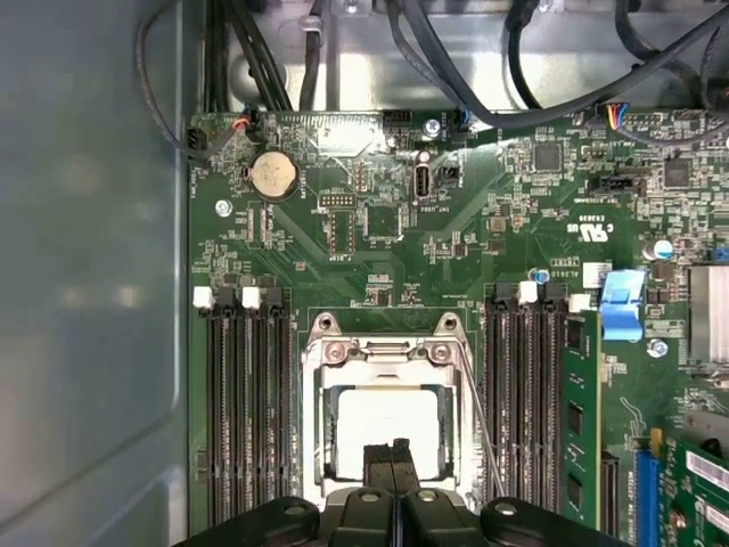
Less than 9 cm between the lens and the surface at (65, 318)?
No
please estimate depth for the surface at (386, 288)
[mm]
I'd estimate 203 mm.
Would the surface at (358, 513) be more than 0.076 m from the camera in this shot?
Yes
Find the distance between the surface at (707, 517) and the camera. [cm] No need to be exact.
Its depth is about 16 cm.
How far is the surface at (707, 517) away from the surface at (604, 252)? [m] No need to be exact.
~0.11 m
